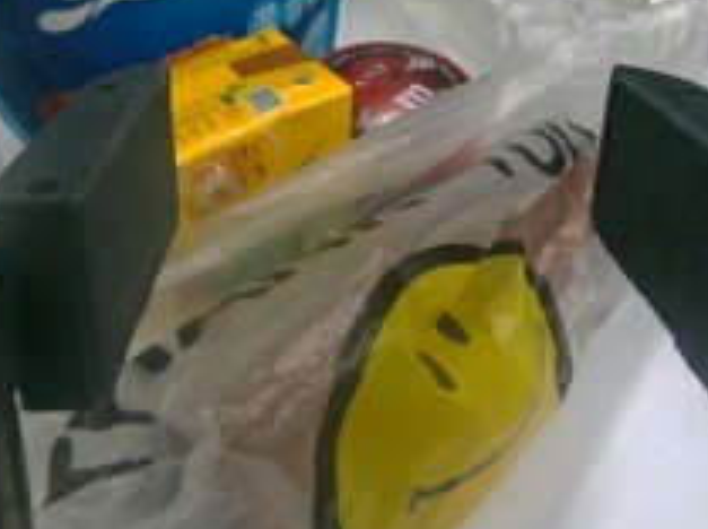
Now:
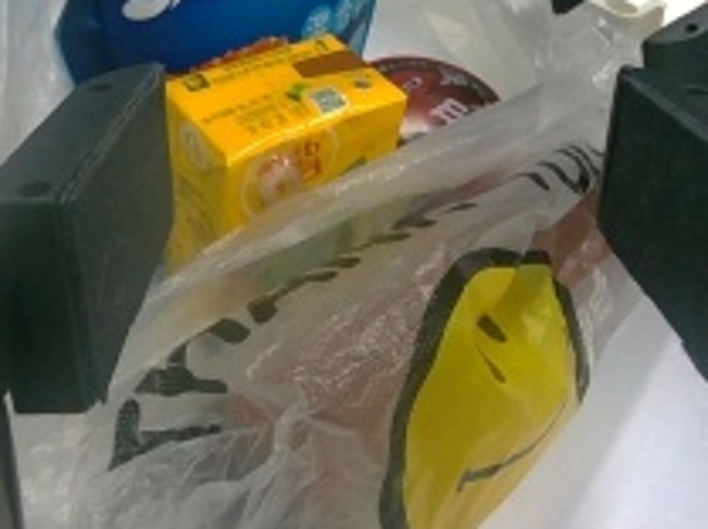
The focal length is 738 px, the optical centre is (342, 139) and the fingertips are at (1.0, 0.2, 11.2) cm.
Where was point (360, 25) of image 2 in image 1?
[321, 13]
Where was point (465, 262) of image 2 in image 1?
[407, 265]
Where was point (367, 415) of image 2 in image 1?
[285, 443]
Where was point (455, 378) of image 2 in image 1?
[390, 393]
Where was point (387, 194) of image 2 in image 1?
[330, 197]
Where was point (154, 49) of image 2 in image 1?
[82, 61]
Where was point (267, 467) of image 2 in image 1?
[177, 506]
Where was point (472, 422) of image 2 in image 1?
[418, 437]
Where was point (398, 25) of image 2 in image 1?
[369, 8]
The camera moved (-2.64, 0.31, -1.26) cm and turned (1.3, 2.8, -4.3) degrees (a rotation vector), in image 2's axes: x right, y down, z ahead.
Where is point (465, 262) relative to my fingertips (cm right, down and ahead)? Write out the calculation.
Match in image 1: (407, 265)
Lens distortion: small
Corrected for the turn = (407, 265) rotated by (-1.3, -2.8, 4.3) degrees = (361, 285)
Shift in x = 361 - 465 = -104 px
Pixels from centre = 361 - 342 = 19 px
Depth = (focal length × move right - pixels from centre × move ahead) / shift = (738 × (-2.64) - 19 × (-1.26)) / (-104) = (-1948.32 - (-23.94)) / (-104) = -1924.38 / (-104) = 18.5 cm
Right of the camera = (x - centre x) × depth / focal length = (465 - 342) × 18.5 / 738 = 3.1 cm
Down from the camera = (y - centre y) × depth / focal length = (262 - 139) × 18.5 / 738 = 3.1 cm
From the fingertips = (right, down, depth) - fingertips = (3.1, 3.1, 18.5) - (1.0, 0.2, 11.2) = (2.1, 2.9, 7.3) cm
Between the fingers? no
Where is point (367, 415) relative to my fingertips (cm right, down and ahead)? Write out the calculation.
Match in image 1: (285, 443)
Lens distortion: small
Corrected for the turn = (285, 443) rotated by (-1.3, -2.8, 4.3) degrees = (224, 458)
Shift in x = 224 - 367 = -143 px
Pixels from centre = 224 - 342 = -118 px
Depth = (focal length × move right - pixels from centre × move ahead) / shift = (738 × (-2.64) - (-118) × (-1.26)) / (-143) = (-1948.32 - 148.68) / (-143) = -2097 / (-143) = 14.7 cm
Right of the camera = (x - centre x) × depth / focal length = (367 - 342) × 14.7 / 738 = 0.5 cm
Down from the camera = (y - centre y) × depth / focal length = (415 - 139) × 14.7 / 738 = 5.5 cm
From the fingertips = (right, down, depth) - fingertips = (0.5, 5.5, 14.7) - (1.0, 0.2, 11.2) = (-0.5, 5.3, 3.5) cm
Between the fingers? no
